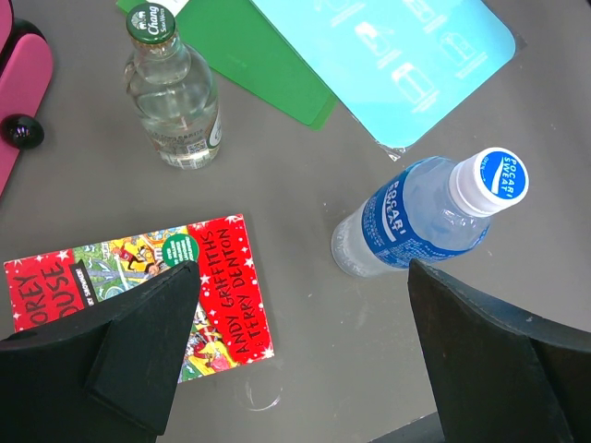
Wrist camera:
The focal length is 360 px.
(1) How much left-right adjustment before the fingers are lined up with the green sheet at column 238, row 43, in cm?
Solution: left: 7.1 cm
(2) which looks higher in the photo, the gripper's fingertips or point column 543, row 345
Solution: the gripper's fingertips
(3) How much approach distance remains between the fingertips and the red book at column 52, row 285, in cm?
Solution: roughly 6.6 cm
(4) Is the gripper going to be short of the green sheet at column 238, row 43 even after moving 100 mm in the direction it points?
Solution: yes
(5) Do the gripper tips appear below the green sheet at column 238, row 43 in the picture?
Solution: yes
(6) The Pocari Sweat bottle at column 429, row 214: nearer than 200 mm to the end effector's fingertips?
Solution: yes
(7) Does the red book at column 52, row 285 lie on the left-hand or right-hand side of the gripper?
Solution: left
